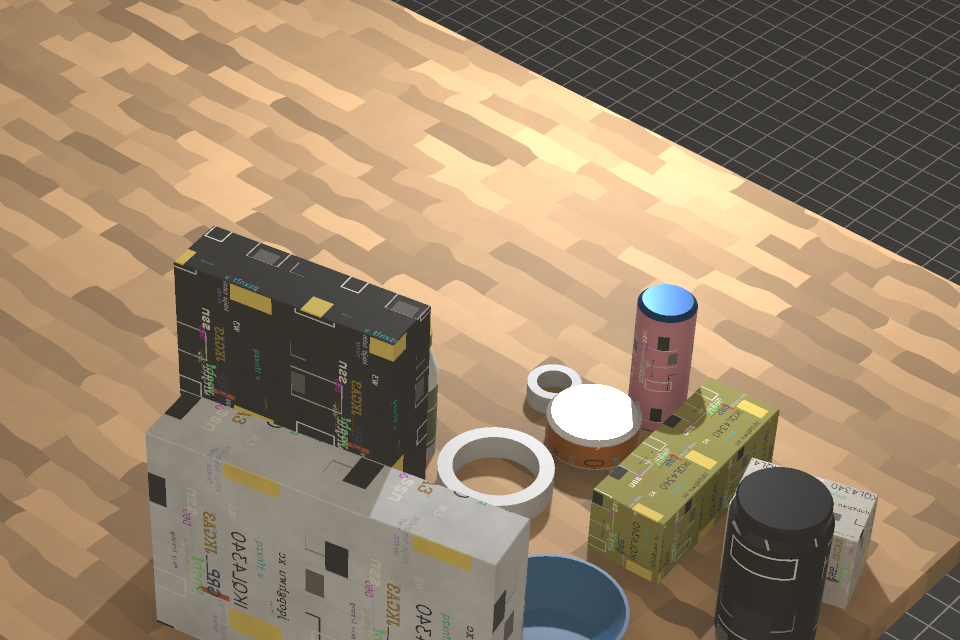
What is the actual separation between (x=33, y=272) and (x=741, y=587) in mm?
801

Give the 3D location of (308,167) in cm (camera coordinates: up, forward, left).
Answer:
(15.6, 248.9, 17.6)

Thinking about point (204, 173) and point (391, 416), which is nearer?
point (391, 416)

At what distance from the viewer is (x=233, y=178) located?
2469mm

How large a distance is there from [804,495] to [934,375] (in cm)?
40.4

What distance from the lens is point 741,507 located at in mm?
1893

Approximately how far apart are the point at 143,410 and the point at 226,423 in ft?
1.113

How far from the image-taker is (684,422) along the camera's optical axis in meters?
2.090

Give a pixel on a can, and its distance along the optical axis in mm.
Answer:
(592, 426), 2133 mm

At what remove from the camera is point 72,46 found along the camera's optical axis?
2.653 metres

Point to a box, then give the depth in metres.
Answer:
(318, 540), 1.824 metres

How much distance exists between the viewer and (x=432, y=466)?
2137 millimetres

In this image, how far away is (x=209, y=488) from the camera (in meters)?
1.849

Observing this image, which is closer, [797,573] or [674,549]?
[797,573]

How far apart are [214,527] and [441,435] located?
34.7 cm

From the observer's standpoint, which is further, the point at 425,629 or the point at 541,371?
the point at 541,371

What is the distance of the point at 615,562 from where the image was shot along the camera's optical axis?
2.048 meters

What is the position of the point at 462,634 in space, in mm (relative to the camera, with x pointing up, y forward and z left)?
(-234, 1807, 13)

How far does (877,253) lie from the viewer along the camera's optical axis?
241.0 cm
